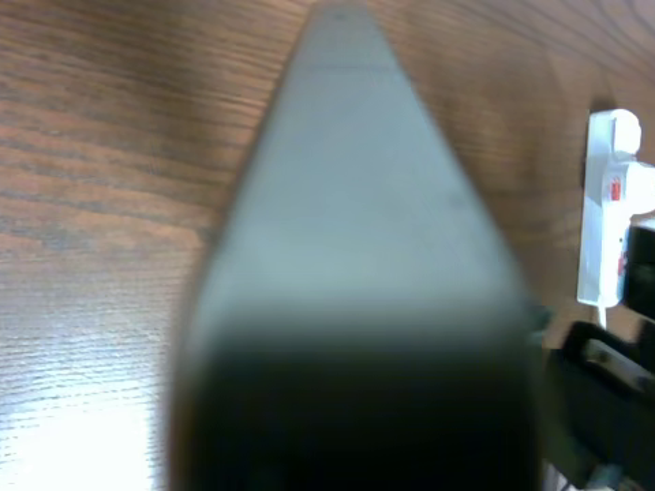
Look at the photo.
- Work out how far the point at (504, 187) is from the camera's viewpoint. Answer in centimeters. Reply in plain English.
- Roughly 40.5 cm from the viewpoint.
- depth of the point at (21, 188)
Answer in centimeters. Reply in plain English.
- About 21.9 cm from the camera.
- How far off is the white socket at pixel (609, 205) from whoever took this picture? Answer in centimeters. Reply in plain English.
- 44.2 cm or so.
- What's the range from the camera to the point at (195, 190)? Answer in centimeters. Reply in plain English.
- I'd say 26.3 cm.
